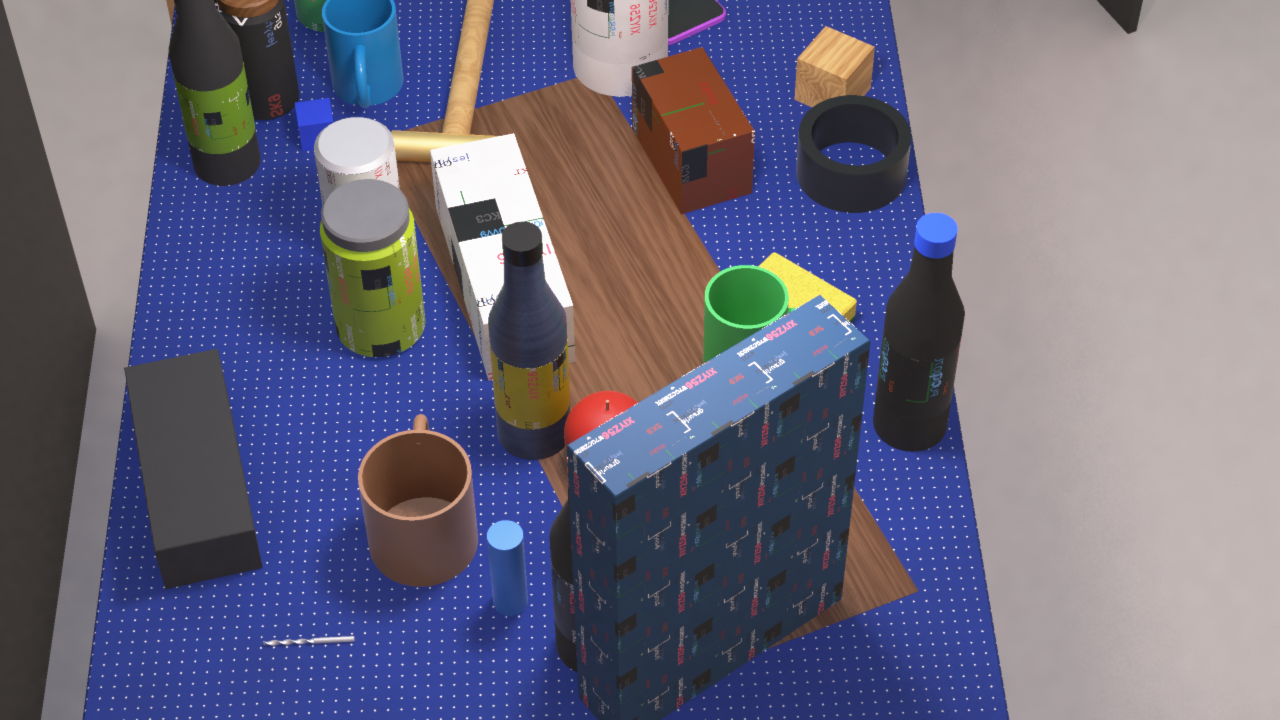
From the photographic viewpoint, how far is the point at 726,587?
162.1cm

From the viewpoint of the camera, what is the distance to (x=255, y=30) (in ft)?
6.575

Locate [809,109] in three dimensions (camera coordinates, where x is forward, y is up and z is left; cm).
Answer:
(210.0, 22.8, -15.4)

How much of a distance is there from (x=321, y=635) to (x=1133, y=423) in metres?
1.282

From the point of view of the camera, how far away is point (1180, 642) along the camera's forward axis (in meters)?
2.522

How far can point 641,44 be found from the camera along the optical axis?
2069mm

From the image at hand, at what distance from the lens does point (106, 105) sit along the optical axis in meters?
3.067

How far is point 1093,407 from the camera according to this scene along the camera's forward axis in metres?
2.732

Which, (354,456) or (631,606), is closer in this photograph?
(631,606)

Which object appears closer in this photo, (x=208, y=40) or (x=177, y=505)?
(x=177, y=505)

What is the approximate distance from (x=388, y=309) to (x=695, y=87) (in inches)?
13.74

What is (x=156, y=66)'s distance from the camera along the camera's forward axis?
3.115 meters

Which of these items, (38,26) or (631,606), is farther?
(38,26)

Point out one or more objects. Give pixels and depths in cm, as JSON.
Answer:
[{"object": "hammer", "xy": [459, 91], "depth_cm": 208.0}, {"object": "mug", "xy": [417, 489], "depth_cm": 180.9}]

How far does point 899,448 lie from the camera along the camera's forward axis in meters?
1.849

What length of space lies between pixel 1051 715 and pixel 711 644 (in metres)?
0.906

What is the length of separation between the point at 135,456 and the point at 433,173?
1.160 feet

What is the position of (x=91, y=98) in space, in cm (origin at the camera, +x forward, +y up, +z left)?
(307.6, 34.9, 73.1)
